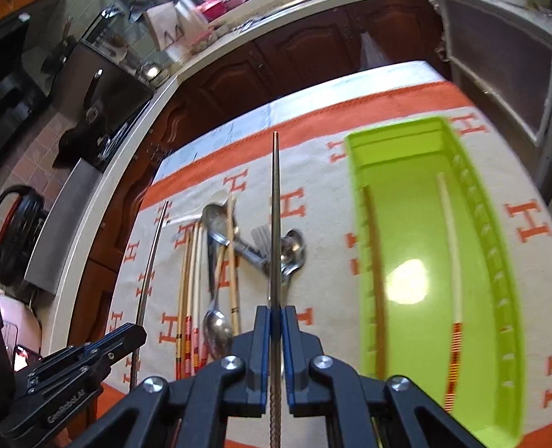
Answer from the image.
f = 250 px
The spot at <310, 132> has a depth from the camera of 35.9 centimeters.
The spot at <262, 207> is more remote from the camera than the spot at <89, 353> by 20.3 centimeters.
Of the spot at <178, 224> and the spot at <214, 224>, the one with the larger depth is the spot at <178, 224>.
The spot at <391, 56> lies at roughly 74.2 centimeters from the camera.
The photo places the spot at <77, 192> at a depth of 48.8 centimeters.
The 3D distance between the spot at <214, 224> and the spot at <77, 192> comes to 46.7 centimeters.
